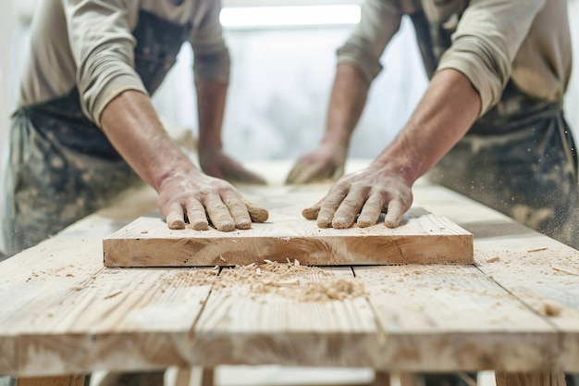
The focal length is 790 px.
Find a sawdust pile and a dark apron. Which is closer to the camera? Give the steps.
Sawdust pile: pixel (279, 282), depth: about 86.4 cm
Dark apron: pixel (75, 148), depth: about 137.1 cm
Compare the depths: 86.4 < 137.1
Answer: sawdust pile
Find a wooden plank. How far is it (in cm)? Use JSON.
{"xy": [291, 241], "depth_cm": 93.0}
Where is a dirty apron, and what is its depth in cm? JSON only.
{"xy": [511, 153], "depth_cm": 131.1}
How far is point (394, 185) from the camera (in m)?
1.058
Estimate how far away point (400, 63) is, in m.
1.639
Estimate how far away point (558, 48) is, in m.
1.212
